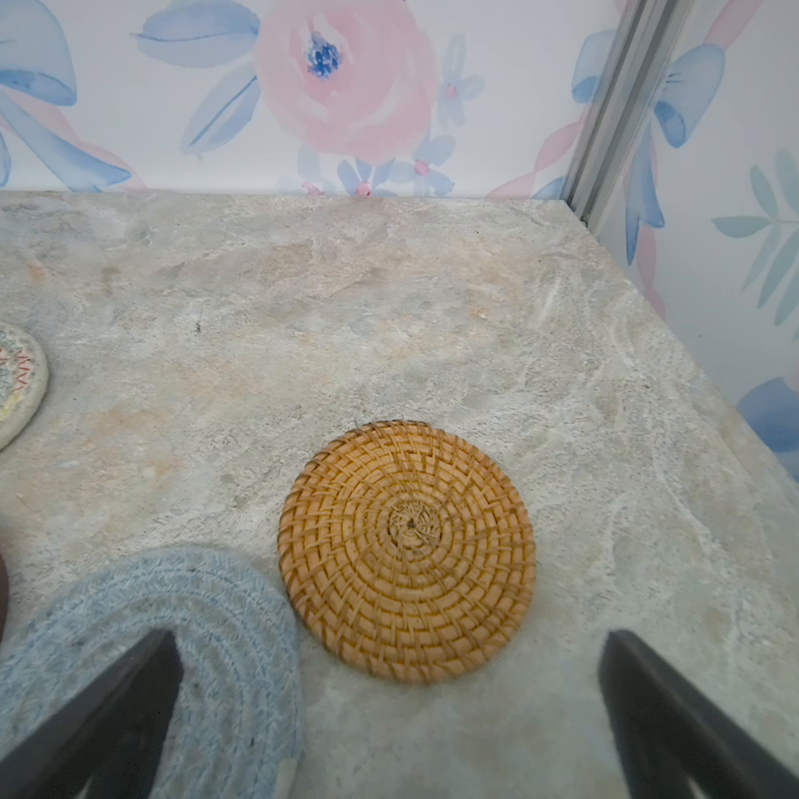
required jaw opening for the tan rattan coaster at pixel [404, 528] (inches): 4
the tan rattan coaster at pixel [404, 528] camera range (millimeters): 190
